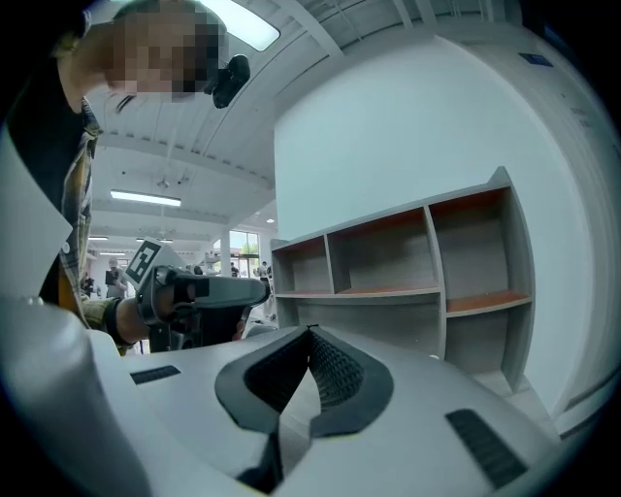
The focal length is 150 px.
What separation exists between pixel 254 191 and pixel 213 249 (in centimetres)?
229.8

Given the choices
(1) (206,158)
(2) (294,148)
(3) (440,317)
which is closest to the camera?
(3) (440,317)

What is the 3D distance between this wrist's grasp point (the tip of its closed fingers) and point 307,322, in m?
0.645

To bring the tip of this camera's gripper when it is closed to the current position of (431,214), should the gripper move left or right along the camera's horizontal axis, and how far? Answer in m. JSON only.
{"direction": "right", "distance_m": 0.354}

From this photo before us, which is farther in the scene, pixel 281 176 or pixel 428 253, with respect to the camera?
pixel 281 176

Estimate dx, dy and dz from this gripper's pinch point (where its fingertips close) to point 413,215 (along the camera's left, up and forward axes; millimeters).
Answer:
(-307, 156, 263)

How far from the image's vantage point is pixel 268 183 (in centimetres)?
246.1

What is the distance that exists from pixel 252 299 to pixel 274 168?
2522 millimetres

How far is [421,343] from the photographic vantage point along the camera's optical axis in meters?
0.373

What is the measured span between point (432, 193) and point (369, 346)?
54.5cm

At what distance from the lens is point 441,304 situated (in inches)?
10.54

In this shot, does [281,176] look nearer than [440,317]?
No

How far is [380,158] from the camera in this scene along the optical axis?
19.45 inches

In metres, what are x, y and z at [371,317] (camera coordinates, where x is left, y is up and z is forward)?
(-0.225, -0.247, 0.495)

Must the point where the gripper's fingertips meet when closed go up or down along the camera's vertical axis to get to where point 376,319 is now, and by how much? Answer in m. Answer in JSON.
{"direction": "down", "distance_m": 0.197}

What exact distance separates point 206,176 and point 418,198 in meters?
2.787

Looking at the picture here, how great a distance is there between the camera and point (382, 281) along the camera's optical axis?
0.480 metres

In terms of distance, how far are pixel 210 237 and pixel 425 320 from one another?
4863 mm

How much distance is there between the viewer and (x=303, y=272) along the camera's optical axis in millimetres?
710

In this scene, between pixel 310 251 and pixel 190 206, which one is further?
pixel 190 206

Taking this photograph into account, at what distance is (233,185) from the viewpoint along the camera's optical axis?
2347 millimetres

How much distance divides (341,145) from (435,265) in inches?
25.33

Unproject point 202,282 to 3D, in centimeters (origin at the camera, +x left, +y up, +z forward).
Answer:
(11.5, -3.3, 13.4)

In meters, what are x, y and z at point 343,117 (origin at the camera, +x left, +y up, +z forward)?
(-0.168, 0.695, 0.597)

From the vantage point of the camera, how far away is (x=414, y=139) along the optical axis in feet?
1.335

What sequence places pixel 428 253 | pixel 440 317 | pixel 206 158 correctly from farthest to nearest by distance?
pixel 206 158
pixel 428 253
pixel 440 317

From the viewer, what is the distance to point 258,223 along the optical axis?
377.5 centimetres
